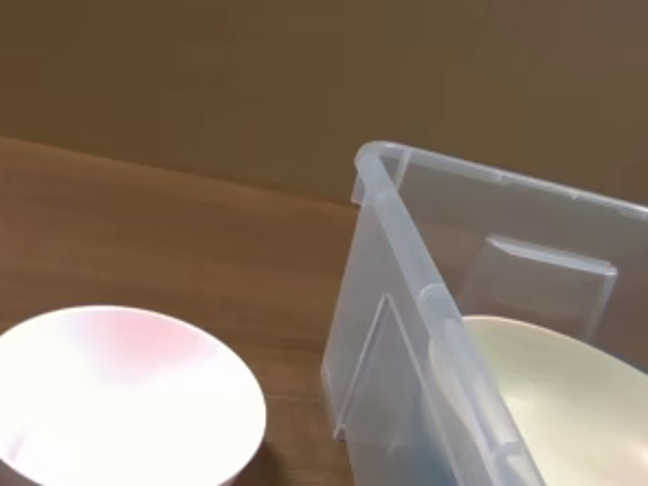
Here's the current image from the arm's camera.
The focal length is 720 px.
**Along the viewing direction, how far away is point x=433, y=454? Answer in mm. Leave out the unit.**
263

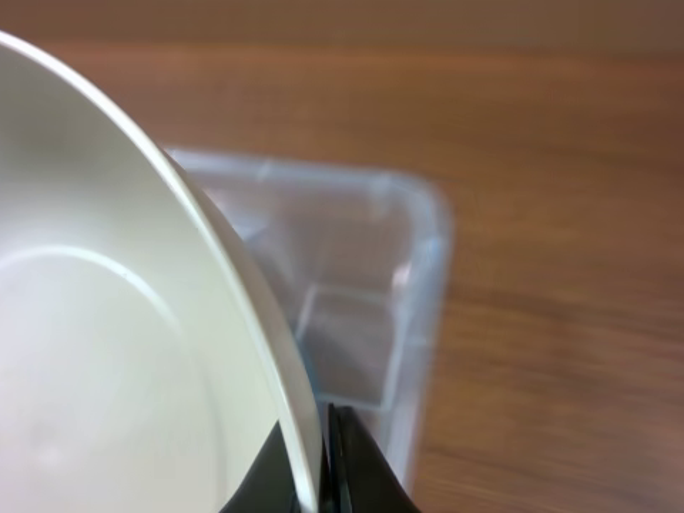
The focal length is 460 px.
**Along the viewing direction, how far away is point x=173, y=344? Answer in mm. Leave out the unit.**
123

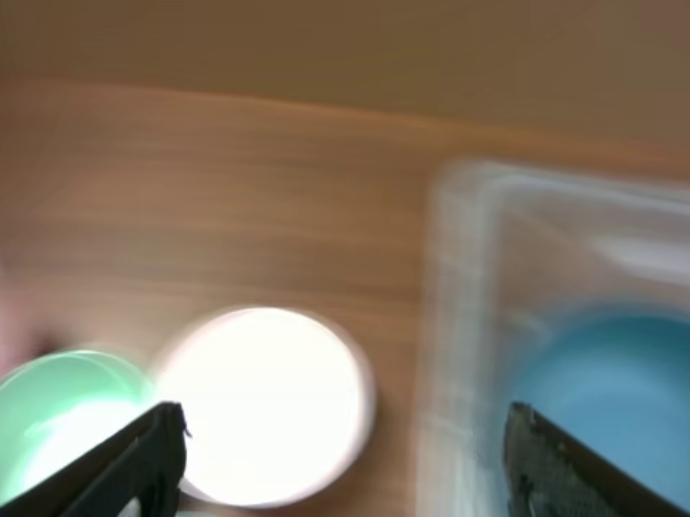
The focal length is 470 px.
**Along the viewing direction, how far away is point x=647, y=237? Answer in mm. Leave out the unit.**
278

